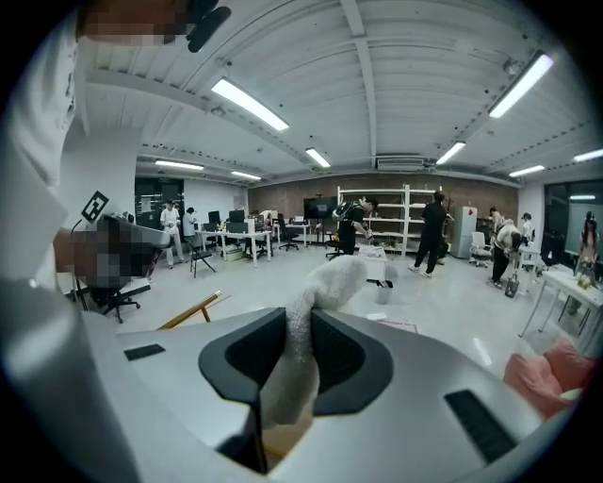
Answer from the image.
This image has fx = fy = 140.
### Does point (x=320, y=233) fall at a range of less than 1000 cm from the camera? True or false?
true

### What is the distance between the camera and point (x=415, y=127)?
183 cm

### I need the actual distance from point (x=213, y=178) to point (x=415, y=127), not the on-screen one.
626 cm

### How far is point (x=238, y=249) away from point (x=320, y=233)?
288 cm

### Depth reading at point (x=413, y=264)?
267 cm

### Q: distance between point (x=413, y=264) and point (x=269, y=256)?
338 cm

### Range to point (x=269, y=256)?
349 cm

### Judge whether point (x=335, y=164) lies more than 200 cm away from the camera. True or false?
true

